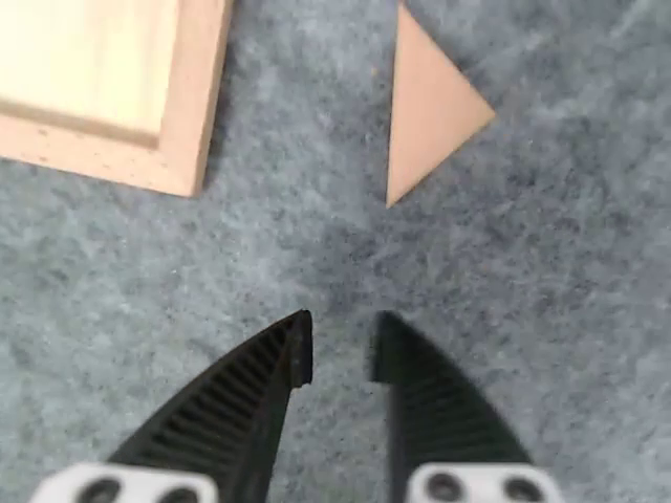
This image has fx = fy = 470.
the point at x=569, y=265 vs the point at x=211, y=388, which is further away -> point at x=569, y=265
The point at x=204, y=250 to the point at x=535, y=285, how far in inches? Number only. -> 3.8
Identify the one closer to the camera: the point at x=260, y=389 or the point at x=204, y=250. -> point at x=260, y=389
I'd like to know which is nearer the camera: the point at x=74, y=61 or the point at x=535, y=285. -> point at x=74, y=61
